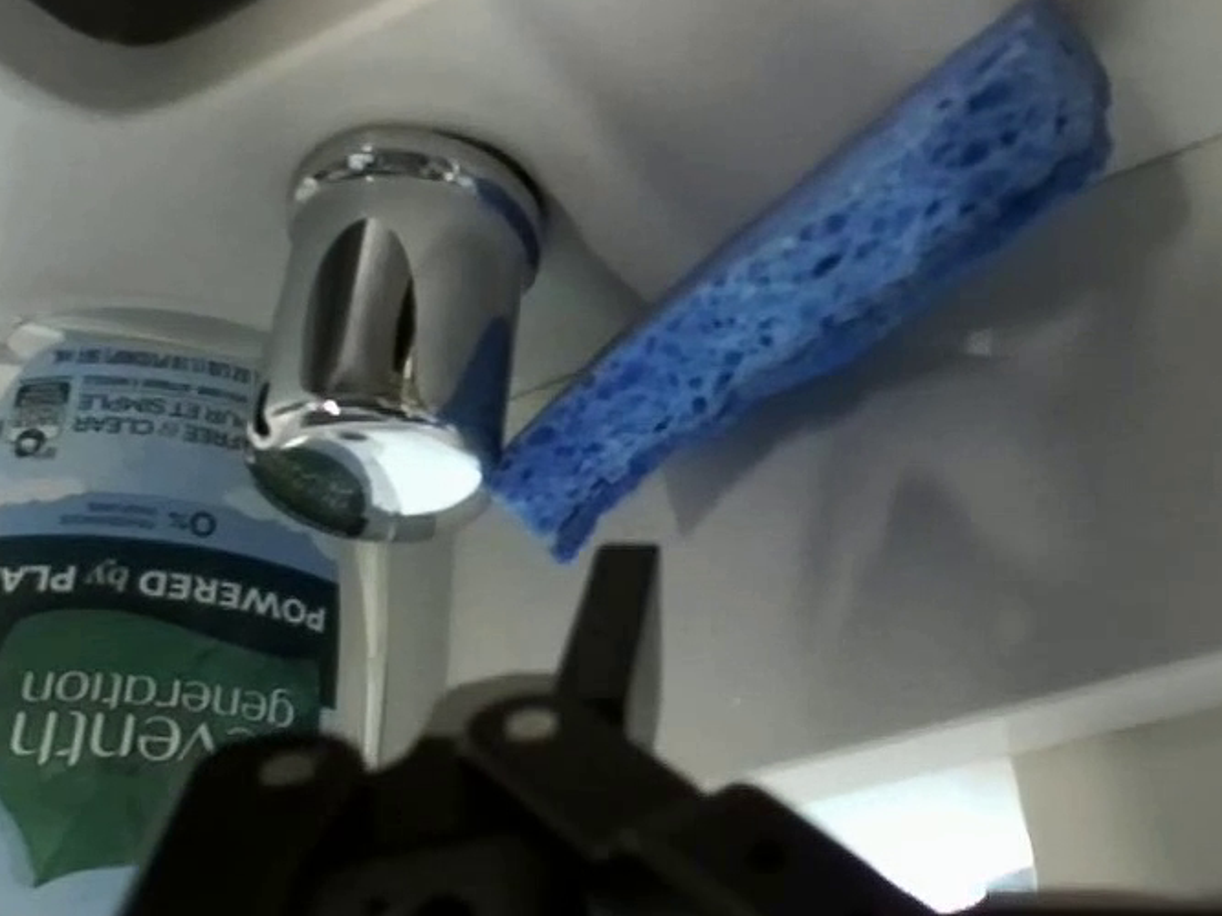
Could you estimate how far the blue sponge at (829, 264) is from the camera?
18.5 centimeters
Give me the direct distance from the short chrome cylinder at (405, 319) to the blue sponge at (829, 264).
7.8 centimeters
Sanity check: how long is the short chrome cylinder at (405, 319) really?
7.3 centimeters
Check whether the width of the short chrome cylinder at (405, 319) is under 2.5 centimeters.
Nope
